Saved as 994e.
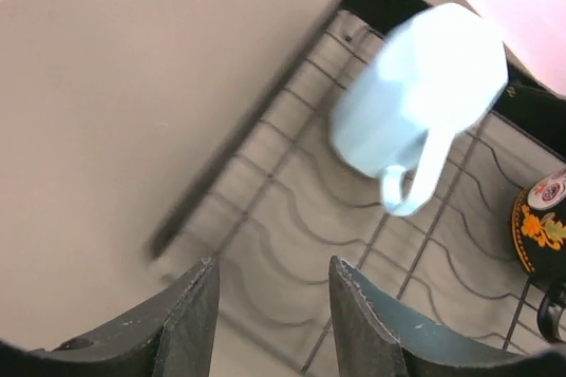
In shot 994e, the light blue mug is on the right.
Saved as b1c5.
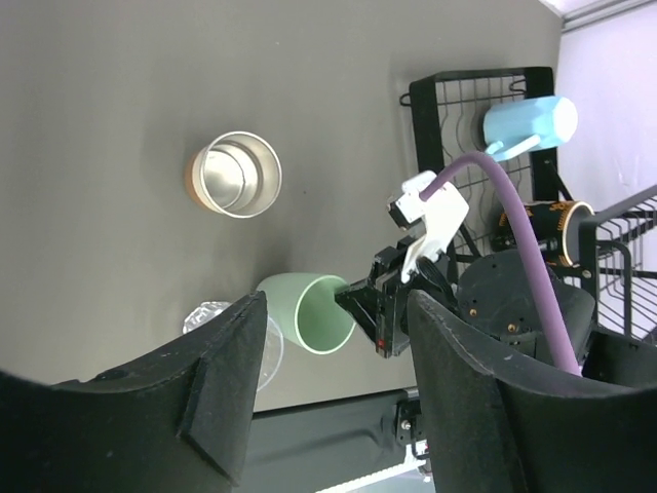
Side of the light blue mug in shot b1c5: right.
